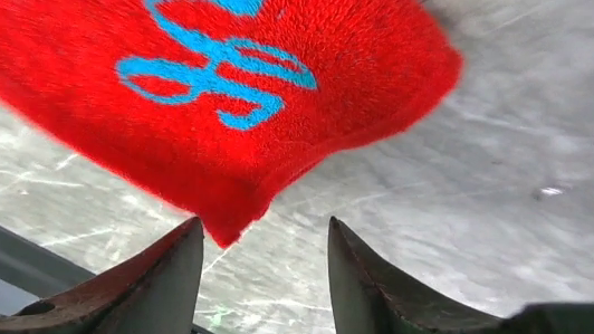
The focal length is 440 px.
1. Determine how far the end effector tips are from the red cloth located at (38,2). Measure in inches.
4.0in
